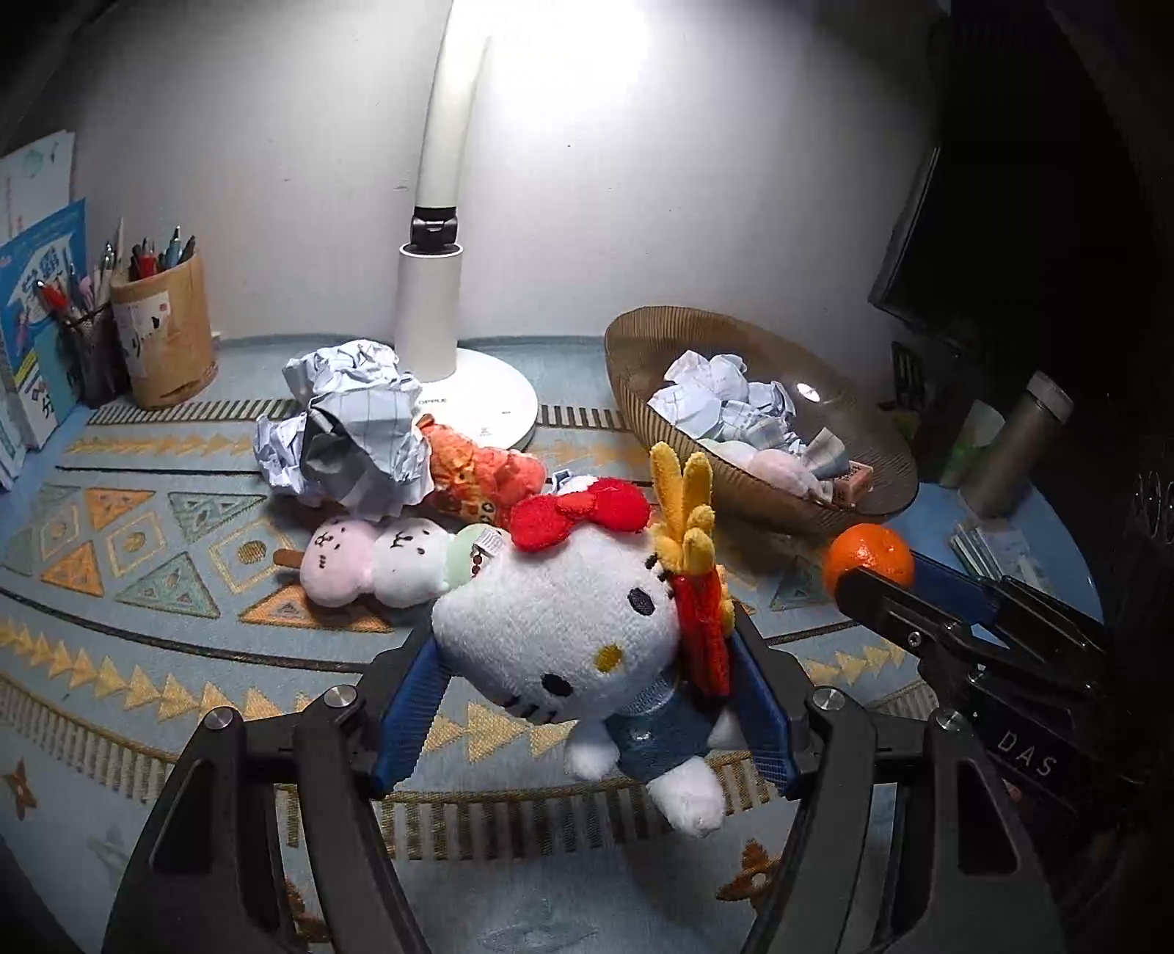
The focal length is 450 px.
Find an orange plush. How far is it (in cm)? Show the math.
Pixel: (483, 470)
Opposite edges: (454, 516), (483, 447)
Size in pixels = sqrt((483 - 454)^2 + (516 - 447)^2) = 75 px
Physical size: about 4.1 cm
Depth = focal length * physical size / size in pixels = 450 * 4.1 / 75 = 24.6 cm
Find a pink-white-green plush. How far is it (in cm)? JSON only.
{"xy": [382, 557], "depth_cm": 19.2}
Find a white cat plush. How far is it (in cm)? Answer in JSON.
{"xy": [565, 646], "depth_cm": 8.6}
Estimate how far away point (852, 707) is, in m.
0.067
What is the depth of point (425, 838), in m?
0.131
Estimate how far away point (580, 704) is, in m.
0.088
